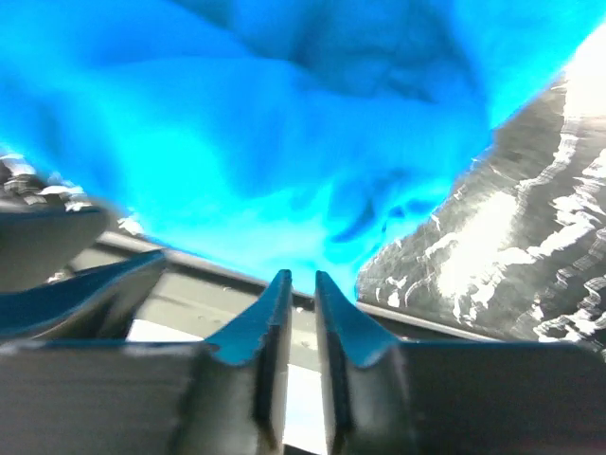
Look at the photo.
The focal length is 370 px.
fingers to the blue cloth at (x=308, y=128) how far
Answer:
2.7 inches
